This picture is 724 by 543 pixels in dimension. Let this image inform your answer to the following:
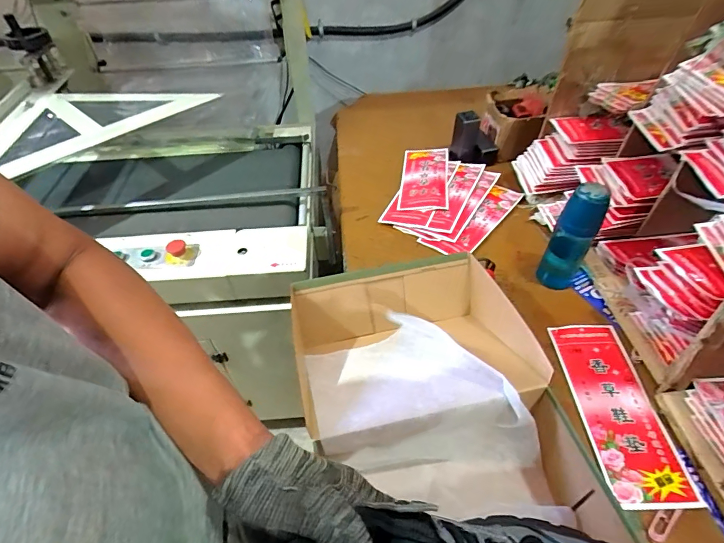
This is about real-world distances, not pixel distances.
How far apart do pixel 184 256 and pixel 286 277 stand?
23.6 centimetres

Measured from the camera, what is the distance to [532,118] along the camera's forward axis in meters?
1.021

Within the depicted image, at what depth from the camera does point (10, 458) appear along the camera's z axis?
21.3 centimetres

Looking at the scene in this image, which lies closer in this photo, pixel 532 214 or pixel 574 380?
pixel 574 380

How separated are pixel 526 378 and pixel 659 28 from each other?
713 millimetres

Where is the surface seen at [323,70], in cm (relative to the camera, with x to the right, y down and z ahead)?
(-18.1, -95.5, 192.9)

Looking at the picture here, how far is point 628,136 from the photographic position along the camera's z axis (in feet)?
2.644

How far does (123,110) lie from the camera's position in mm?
1130

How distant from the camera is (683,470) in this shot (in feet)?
1.920

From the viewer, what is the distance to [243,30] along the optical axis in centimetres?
151.7

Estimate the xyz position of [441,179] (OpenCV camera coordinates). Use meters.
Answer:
(0.209, -0.242, 1.065)

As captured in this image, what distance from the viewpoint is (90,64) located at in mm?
1401

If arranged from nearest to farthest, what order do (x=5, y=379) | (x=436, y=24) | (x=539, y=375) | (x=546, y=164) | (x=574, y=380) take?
1. (x=5, y=379)
2. (x=539, y=375)
3. (x=574, y=380)
4. (x=546, y=164)
5. (x=436, y=24)

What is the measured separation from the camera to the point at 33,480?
0.217 m

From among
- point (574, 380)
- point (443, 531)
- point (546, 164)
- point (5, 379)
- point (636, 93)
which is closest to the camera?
point (5, 379)

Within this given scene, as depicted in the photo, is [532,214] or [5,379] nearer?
[5,379]

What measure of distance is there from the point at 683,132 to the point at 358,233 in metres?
0.645

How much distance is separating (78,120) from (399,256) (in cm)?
89.3

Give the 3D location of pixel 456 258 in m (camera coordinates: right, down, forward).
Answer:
(0.174, -0.024, 0.748)

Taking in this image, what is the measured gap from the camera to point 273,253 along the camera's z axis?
86.8 centimetres

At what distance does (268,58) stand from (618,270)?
4.230ft

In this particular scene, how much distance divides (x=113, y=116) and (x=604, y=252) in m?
1.268

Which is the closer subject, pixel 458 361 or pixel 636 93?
pixel 458 361
